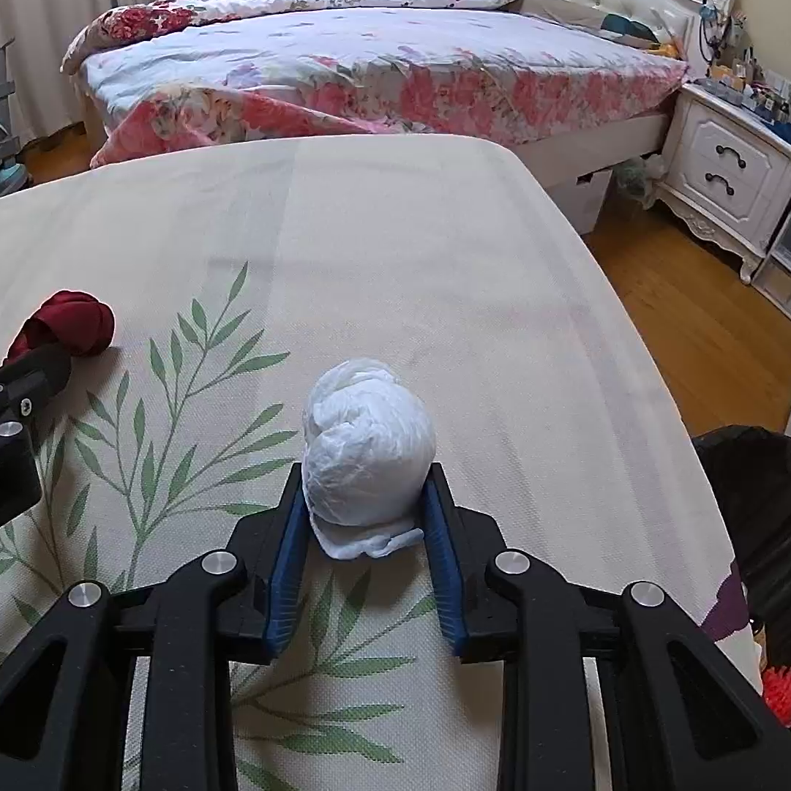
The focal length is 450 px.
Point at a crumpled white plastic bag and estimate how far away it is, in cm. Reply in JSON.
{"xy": [368, 447], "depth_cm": 9.5}
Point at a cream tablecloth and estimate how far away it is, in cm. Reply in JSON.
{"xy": [368, 263], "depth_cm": 19.0}
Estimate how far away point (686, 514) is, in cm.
11.5
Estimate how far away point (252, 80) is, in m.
0.451
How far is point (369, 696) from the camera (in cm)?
8.9
